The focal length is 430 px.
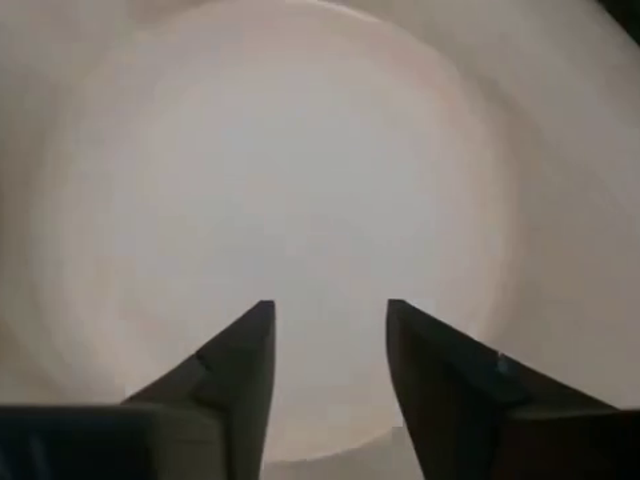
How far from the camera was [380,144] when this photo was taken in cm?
19.6

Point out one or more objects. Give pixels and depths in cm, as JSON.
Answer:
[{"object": "peach plate", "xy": [274, 175], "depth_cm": 19.3}]

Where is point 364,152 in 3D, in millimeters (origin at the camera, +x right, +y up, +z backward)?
(19, 39, -196)

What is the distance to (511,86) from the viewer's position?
0.20m

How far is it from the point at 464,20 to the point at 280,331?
6.40 inches

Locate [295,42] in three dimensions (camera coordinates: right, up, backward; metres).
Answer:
(-0.011, 0.089, -0.194)

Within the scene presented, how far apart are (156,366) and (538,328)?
0.563 feet

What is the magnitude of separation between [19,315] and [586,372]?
25.6 cm

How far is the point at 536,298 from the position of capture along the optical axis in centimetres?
20.1

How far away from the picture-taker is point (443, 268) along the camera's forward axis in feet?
0.65

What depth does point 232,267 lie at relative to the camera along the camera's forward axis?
7.50 inches

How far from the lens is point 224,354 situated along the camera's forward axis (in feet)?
0.24

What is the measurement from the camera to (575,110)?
0.20 meters

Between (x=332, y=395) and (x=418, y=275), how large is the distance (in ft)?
0.21

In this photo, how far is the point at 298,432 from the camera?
0.19m
